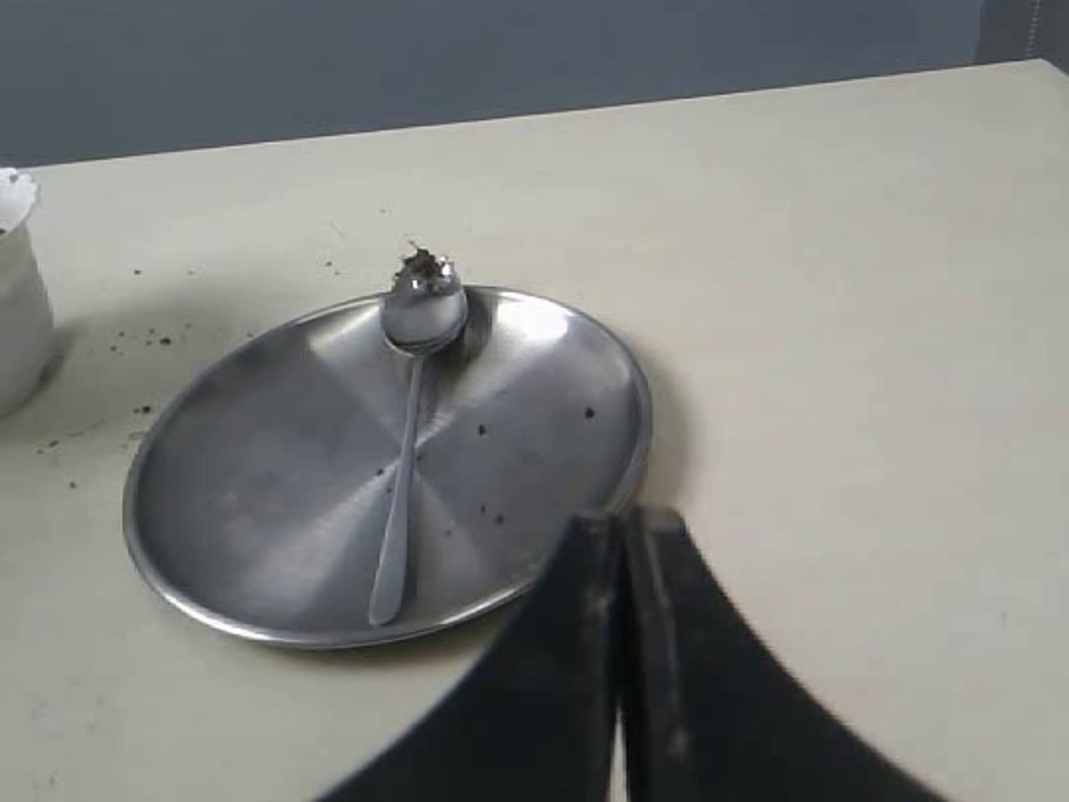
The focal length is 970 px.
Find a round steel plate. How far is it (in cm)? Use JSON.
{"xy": [261, 479], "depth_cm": 39.6}
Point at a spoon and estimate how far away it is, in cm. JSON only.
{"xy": [423, 309], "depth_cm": 44.2}
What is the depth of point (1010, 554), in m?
0.348
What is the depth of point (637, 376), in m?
0.418
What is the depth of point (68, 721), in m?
0.321
